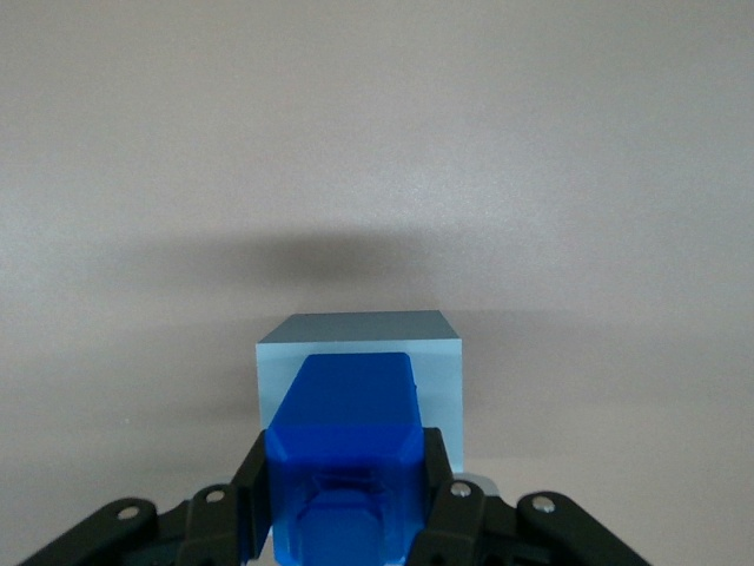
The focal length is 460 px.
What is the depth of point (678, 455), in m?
0.281
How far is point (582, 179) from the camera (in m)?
0.269
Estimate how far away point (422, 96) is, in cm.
26.6
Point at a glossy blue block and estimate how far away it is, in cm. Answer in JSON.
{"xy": [344, 441], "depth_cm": 12.6}
